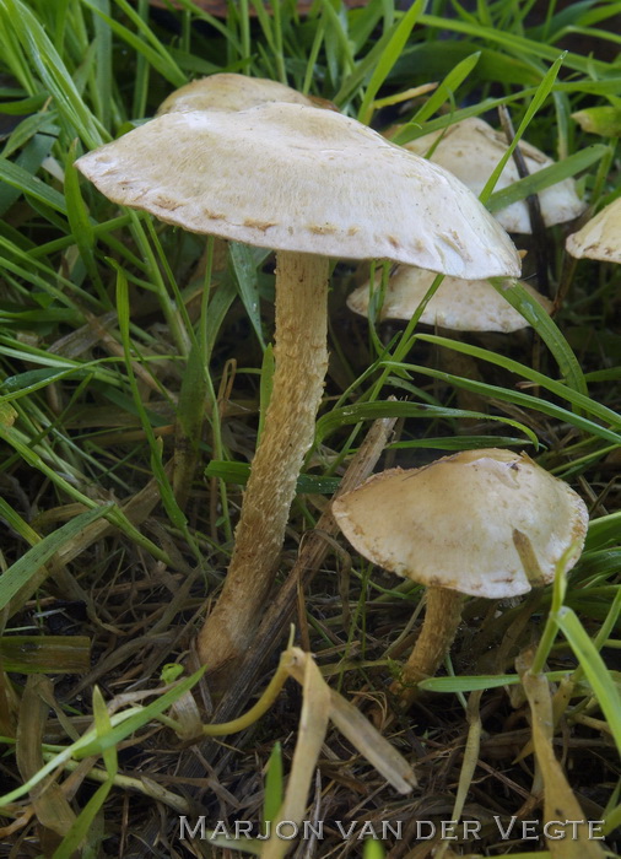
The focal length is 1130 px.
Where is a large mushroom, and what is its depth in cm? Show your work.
Pixel: (307, 226)
Endpoints: (238, 653), (307, 108)
Span in the image = √((307 - 238)² + (653 - 108)²) = 549 px
Real span ≈ 6.8 cm
Depth = focal length · real span / span in the image = 1130 · 6.8 / 549 = 14.0 cm
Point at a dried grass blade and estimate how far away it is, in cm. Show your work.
Pixel: (556, 776)
Endpoints: (524, 658), (576, 857)
Span in the image = √((576 - 524)² + (857 - 658)²) = 206 px
Real span ≈ 2.4 cm
Depth = focal length · real span / span in the image = 1130 · 2.4 / 206 = 13.2 cm
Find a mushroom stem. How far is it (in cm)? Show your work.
Pixel: (275, 457)
Endpoints: (216, 670), (319, 258)
Span in the image = √((319 - 216)² + (670 - 258)²) = 425 px
Real span ≈ 6.3 cm
Depth = focal length · real span / span in the image = 1130 · 6.3 / 425 = 16.8 cm
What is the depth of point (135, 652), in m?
0.18
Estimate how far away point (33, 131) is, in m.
0.19
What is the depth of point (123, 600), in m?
0.19
